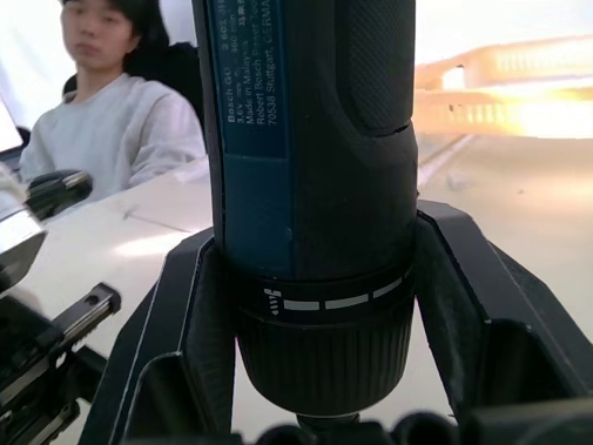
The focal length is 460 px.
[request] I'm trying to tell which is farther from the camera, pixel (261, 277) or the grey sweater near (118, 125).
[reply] The grey sweater near (118, 125), by depth.
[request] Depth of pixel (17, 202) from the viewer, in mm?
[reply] The depth is 123 mm.
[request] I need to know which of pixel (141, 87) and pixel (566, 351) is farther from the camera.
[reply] Pixel (141, 87) is more distant.
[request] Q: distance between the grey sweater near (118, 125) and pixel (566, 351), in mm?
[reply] That's roughly 985 mm.
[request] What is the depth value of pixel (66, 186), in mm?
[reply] I'd say 164 mm.
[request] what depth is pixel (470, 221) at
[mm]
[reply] Depth: 80 mm.
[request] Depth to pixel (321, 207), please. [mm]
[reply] 72 mm or so.
